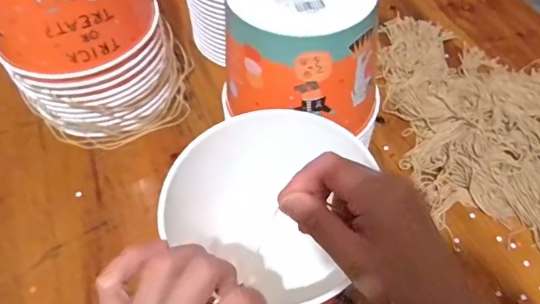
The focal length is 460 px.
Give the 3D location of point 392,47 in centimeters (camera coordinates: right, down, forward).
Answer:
(16.8, -14.3, 60.6)

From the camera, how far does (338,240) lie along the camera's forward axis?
28.3 centimetres

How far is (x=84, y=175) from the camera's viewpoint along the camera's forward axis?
1.777 feet

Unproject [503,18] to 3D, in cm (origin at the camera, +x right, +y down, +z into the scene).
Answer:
(35.0, -20.0, 64.4)

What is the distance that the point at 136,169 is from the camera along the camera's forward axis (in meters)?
0.532

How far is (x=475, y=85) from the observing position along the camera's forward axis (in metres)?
0.538

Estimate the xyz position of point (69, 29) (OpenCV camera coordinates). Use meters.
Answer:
(-0.183, -0.115, 0.446)

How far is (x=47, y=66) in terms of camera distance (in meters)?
0.469

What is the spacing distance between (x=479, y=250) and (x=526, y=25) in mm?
379

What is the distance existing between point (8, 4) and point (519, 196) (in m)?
0.521

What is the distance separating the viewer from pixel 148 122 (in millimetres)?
561

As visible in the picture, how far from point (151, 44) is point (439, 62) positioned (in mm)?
358

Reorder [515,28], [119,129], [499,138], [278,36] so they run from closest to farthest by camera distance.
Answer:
[278,36] → [499,138] → [119,129] → [515,28]

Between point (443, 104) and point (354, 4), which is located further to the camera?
point (443, 104)

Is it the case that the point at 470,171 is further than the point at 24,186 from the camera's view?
No

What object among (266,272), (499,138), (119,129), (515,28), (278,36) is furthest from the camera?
(515,28)

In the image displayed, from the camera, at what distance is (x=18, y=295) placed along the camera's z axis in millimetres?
455

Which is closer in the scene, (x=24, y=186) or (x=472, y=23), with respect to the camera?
(x=24, y=186)

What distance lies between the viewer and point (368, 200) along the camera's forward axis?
0.918ft

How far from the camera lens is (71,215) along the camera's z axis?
1.669 ft

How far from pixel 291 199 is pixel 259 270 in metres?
0.172

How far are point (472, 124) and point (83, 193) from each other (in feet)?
1.414

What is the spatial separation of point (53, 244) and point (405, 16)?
52.4cm
